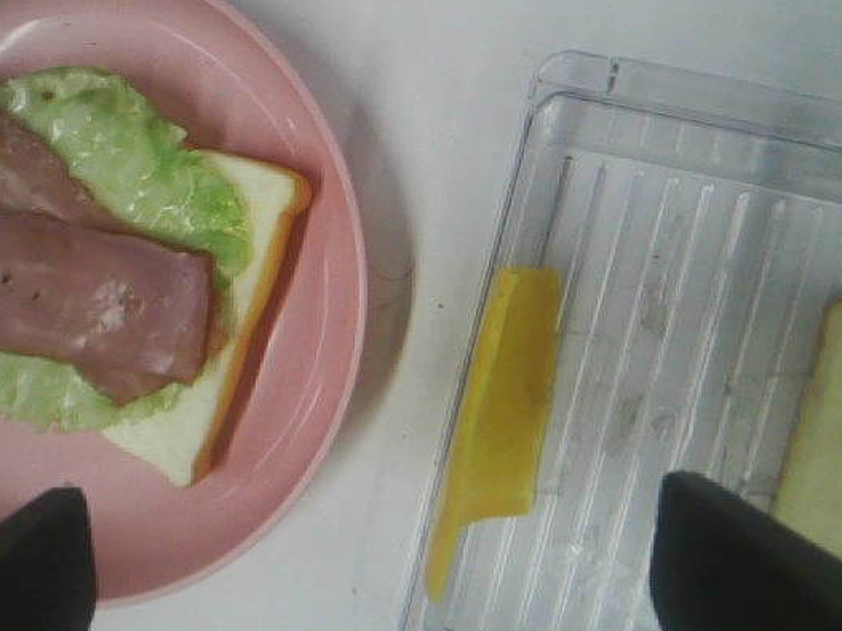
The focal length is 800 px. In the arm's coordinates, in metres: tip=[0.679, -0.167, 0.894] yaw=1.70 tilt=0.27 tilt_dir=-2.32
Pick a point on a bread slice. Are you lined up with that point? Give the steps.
Bread slice: at (828, 491)
Where the gripper would land: (435, 353)
Error right in the image ≈ 0.119 m
Error up in the image ≈ -0.034 m
Image right, in the arm's axes = (cos(yaw), sin(yaw)) = (cos(1.70), sin(1.70)) = (-0.129, 0.992)
Image up, in the arm's axes = (-sin(yaw), cos(yaw)) = (-0.992, -0.129)
Move = error right · image right + error up · image up = 0.119 · (-0.129, 0.992) + (-0.034) · (-0.992, -0.129) = (0.018, 0.122) m
Target = tip + move = (0.679, -0.167) + (0.018, 0.122) = (0.697, -0.045) m
Distance to move = √(0.018² + 0.122²) = 0.123 m
Lined up (within 0.02 m)? 0.123 ≥ 0.02, so no
